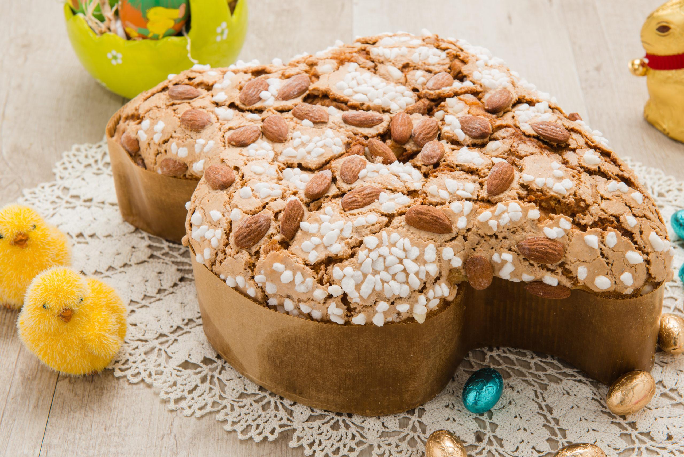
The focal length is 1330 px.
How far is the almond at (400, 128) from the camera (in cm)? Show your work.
Edges: (401, 111), (401, 144)
Actual size ≈ 1.8 cm
Size in pixels = 144 − 111 = 33 px
Depth = focal length × actual size / size in pixels = 1330 × 1.8 / 33 = 72.5 cm
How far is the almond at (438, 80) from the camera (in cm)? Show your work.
Edges: (425, 85), (453, 78)
Actual size ≈ 1.6 cm
Size in pixels = √((453 − 425)² + (85 − 78)²) = 29 px
Depth = focal length × actual size / size in pixels = 1330 × 1.6 / 29 = 73.4 cm
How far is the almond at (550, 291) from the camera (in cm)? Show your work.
Edges: (524, 286), (570, 295)
Actual size ≈ 2.3 cm
Size in pixels = √((570 − 524)² + (295 − 286)²) = 47 px
Depth = focal length × actual size / size in pixels = 1330 × 2.3 / 47 = 65.1 cm
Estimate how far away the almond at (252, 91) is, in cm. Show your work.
Edges: (262, 78), (243, 104)
Actual size ≈ 1.8 cm
Size in pixels = √((262 − 243)² + (104 − 78)²) = 32 px
Depth = focal length × actual size / size in pixels = 1330 × 1.8 / 32 = 74.8 cm
